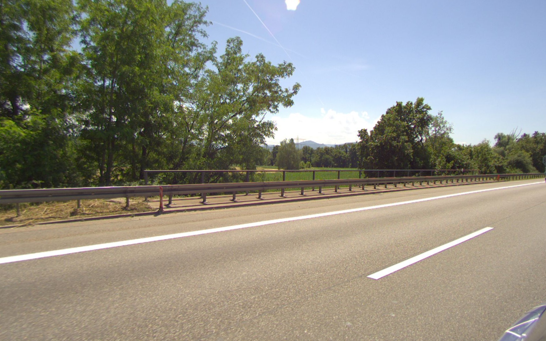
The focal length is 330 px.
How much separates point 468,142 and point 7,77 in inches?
2561

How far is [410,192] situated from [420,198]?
112 inches

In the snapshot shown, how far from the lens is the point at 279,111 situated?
1990 cm

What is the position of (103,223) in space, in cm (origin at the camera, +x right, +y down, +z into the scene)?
(-409, 122, 767)

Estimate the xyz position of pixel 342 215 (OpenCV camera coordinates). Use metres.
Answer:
(2.03, 1.27, 9.75)

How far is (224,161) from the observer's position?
20333 mm

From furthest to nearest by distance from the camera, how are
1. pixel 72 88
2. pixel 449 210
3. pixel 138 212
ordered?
pixel 72 88
pixel 449 210
pixel 138 212

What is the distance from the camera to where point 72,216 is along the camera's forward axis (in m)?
7.92

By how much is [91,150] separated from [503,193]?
73.3ft

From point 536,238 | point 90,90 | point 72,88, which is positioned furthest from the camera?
point 72,88

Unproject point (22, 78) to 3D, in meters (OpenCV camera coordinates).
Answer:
(-10.08, -3.54, 12.59)

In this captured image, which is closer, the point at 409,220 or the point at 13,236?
the point at 13,236

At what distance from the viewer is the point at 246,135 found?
58.4 ft

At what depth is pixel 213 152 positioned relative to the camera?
63.8 feet

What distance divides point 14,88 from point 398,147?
124 feet

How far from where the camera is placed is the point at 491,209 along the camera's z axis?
12062mm

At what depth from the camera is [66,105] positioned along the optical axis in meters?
15.0

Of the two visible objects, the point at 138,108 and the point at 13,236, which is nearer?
the point at 13,236

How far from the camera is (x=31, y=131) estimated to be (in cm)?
1033

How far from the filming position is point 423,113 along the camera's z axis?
43.8 metres

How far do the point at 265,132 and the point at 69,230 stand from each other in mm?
12105

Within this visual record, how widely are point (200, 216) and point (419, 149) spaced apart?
4096 cm

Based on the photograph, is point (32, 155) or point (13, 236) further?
point (32, 155)
